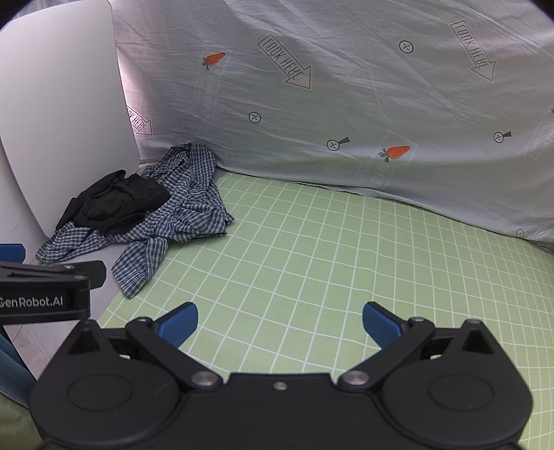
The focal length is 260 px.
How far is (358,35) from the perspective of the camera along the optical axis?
1.254 feet

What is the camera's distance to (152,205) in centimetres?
50.4

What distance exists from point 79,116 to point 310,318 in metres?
0.697

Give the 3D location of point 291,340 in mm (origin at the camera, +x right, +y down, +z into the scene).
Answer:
(12, 139, 345)

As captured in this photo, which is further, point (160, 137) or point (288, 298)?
point (160, 137)

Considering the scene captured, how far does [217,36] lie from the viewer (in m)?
0.449

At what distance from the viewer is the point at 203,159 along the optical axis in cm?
66.0

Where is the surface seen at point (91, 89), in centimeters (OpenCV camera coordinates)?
(-49.8, -39.4, 44.4)

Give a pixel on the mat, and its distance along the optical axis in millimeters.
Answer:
(312, 260), 454 millimeters

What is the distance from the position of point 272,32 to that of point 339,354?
608mm

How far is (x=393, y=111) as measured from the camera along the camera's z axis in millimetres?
469

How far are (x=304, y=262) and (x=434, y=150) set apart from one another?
40.0 cm

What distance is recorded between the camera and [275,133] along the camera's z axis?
22.77 inches

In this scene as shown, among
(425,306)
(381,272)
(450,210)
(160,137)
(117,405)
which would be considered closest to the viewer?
(117,405)

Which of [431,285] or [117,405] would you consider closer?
[117,405]

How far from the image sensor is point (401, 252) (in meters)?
0.472

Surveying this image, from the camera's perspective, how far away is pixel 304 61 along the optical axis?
440 millimetres

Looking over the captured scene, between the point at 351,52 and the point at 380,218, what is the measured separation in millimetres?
370
